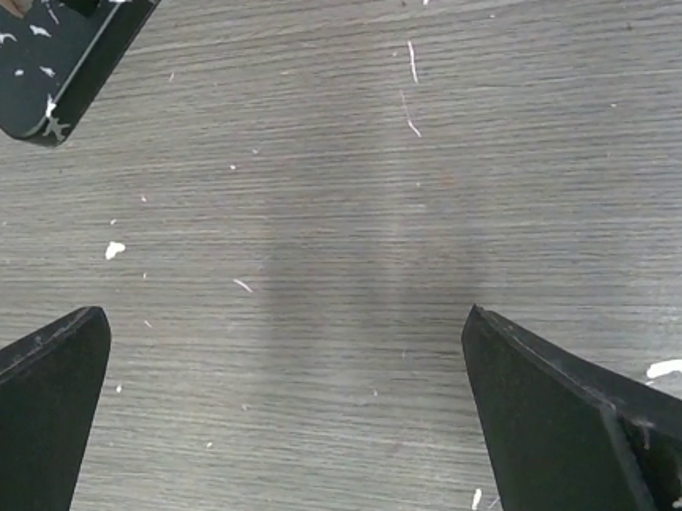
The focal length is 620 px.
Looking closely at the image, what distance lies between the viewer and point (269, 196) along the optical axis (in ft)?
0.847

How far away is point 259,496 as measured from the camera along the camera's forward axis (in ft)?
0.842

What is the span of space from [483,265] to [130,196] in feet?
0.509

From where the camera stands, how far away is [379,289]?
0.247 metres

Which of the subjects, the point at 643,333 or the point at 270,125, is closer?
the point at 643,333

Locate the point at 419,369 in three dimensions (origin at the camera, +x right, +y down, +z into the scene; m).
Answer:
(0.030, 0.044, 0.243)

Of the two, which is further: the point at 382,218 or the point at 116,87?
the point at 116,87

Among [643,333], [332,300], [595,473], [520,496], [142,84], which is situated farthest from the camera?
[142,84]

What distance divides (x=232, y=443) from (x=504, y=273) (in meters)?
0.131

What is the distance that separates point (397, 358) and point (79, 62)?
0.183 metres

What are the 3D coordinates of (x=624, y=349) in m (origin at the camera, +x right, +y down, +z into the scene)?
(0.100, 0.033, 0.228)

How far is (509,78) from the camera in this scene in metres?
0.238

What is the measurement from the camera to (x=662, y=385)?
22.5 cm

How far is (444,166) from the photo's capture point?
9.56 inches

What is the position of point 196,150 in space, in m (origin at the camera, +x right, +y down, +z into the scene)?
(-0.063, -0.046, 0.266)

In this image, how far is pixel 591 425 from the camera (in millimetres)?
91

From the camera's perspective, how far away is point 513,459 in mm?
122

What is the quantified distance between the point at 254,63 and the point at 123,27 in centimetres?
6.2

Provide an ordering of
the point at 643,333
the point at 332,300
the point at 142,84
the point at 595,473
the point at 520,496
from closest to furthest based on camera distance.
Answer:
the point at 595,473 < the point at 520,496 < the point at 643,333 < the point at 332,300 < the point at 142,84

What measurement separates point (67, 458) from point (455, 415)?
0.511ft

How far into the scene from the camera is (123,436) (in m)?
0.271

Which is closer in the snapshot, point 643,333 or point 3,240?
point 643,333

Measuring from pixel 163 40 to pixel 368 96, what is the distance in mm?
98
